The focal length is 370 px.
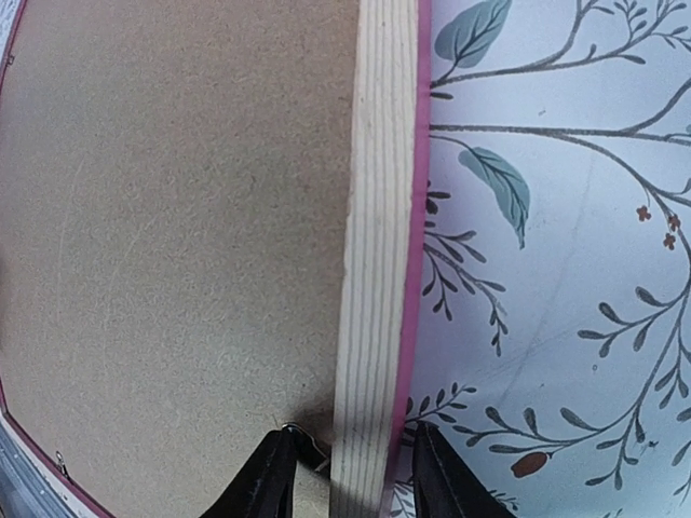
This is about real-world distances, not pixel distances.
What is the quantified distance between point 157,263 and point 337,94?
0.269ft

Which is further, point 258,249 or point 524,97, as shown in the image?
point 258,249

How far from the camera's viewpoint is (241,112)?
0.339ft

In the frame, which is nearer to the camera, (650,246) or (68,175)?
(650,246)

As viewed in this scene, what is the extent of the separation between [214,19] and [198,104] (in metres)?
0.034

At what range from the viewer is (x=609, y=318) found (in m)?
0.076

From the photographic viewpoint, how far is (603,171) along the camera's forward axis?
75 millimetres

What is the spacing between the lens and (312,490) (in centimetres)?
10.3

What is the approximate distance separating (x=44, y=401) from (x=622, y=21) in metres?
0.324

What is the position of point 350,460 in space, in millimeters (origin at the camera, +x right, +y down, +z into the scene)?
(1, 53, 86)

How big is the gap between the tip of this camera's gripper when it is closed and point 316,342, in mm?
31

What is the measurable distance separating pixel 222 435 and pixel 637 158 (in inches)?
5.95

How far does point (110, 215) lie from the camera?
0.125 m

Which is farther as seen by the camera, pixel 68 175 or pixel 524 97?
pixel 68 175

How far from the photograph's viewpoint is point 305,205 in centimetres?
9.8

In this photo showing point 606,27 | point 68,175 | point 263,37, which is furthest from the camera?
point 68,175

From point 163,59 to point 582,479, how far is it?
0.200m

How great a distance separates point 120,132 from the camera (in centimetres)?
12.2

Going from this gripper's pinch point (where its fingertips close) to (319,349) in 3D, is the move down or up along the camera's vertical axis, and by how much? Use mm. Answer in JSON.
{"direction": "up", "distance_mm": 27}

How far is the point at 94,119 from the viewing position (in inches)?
5.07

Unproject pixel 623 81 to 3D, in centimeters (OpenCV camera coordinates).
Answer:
(7.3, -4.6, 7.0)

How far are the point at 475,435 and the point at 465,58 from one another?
0.103 m

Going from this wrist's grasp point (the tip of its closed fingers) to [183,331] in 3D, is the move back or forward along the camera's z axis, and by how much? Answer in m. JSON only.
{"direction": "forward", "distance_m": 0.021}

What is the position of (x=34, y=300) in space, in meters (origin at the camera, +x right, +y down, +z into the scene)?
(-0.178, 0.025, 0.156)

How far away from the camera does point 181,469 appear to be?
12.1cm

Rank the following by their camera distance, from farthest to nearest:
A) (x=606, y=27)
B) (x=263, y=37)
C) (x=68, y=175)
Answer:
(x=68, y=175)
(x=263, y=37)
(x=606, y=27)

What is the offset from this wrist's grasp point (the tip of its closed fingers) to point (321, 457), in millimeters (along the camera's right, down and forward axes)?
(-9, 8, 7)
